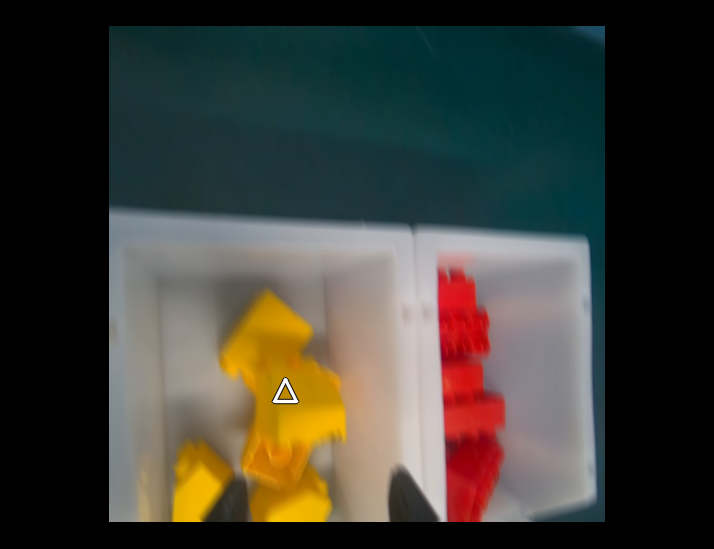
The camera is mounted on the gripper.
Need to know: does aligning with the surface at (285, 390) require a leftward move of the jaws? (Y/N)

Y

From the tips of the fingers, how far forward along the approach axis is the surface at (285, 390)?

51 mm

